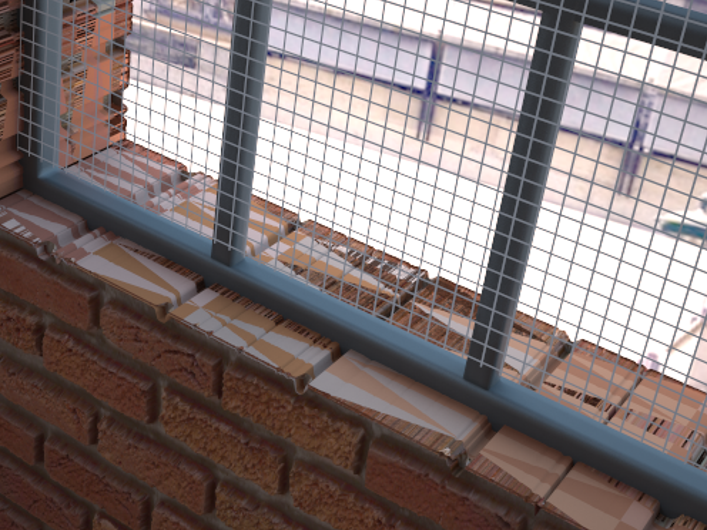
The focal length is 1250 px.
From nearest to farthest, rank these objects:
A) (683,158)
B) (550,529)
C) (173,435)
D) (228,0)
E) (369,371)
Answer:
(550,529)
(369,371)
(173,435)
(683,158)
(228,0)

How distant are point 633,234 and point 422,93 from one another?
969 millimetres

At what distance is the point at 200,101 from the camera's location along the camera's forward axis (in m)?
5.40

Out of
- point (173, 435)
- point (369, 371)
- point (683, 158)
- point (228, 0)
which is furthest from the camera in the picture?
point (228, 0)

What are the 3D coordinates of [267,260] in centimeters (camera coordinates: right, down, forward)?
(-10, -1, 140)

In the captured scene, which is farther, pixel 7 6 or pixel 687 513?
pixel 7 6

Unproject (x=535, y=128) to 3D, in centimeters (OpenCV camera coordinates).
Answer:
(15, -12, 108)

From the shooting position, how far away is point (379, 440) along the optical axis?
3.98ft

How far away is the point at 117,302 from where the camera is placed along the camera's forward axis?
4.41 feet

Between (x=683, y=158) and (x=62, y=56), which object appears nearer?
(x=62, y=56)

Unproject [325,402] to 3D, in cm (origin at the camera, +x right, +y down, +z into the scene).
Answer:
(-3, 13, 123)

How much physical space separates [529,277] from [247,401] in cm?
399

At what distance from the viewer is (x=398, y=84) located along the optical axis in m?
5.01

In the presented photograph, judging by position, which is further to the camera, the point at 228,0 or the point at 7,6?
the point at 228,0

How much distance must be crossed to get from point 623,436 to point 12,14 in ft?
2.53

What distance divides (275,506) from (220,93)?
4162mm

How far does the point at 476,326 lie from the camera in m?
1.19

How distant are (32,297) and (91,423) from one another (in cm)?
16

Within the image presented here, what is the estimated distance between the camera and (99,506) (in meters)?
1.48

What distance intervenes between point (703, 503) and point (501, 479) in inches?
6.7

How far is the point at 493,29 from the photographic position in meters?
4.76

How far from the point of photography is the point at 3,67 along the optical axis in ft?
4.43

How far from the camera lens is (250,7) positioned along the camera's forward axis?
1182 mm
